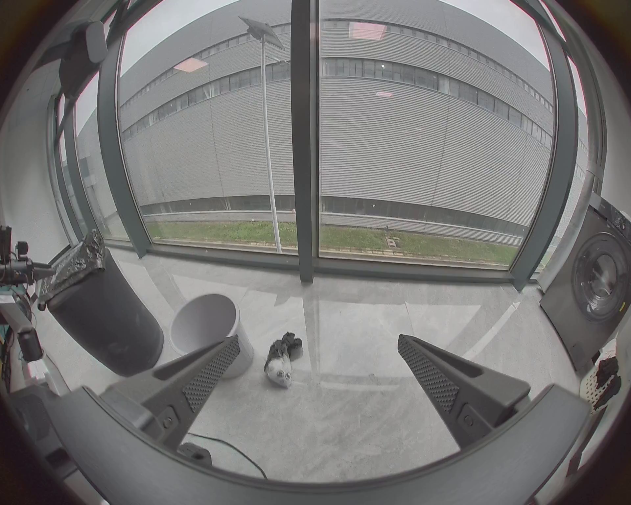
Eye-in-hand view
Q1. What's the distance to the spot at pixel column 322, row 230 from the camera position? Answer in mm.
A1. ~877 millimetres

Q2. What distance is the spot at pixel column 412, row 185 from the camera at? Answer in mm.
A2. ~685 millimetres

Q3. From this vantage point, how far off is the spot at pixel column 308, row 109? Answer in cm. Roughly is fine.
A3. ~46 centimetres

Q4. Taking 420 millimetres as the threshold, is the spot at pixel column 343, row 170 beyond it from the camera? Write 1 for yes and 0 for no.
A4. 1

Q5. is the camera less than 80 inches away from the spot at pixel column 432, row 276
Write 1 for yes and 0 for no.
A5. 1

